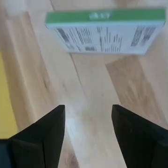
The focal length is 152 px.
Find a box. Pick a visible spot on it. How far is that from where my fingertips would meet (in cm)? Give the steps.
Where the fingertips would meet: pixel (90, 111), depth ≈ 11.0 cm
Box: pixel (105, 30), depth ≈ 15.6 cm
Ahead = object depth - fingertip depth = 15.6 - 11.0 = 4.6 cm
Right of the fingertips ≈ 2.0 cm
Down from the fingertips ≈ -7.6 cm
Distance = √(ahead² + right² + down²) = √(4.6² + 2.0² + (-7.6)²) = 9.1 cm
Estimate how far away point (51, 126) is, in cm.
7.1
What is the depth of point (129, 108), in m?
0.21
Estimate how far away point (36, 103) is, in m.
0.24
